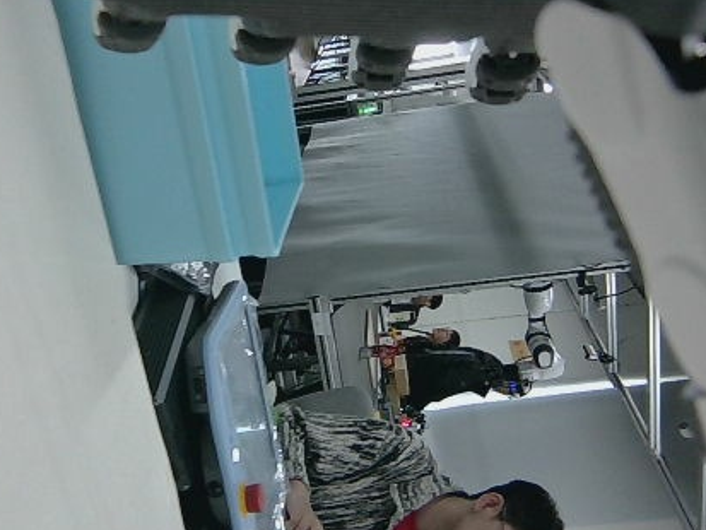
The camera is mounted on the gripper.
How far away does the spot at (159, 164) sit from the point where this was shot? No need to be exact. I'd say 56 centimetres.
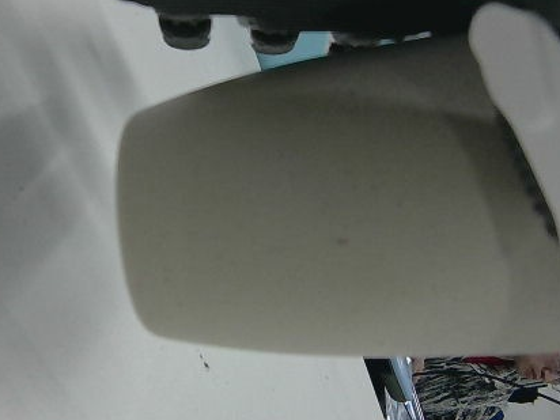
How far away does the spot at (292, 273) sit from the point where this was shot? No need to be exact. I'd say 12 centimetres.
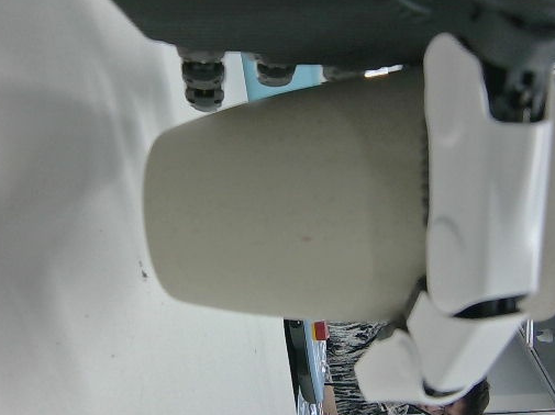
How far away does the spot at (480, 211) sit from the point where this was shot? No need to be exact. I'd say 8 centimetres.
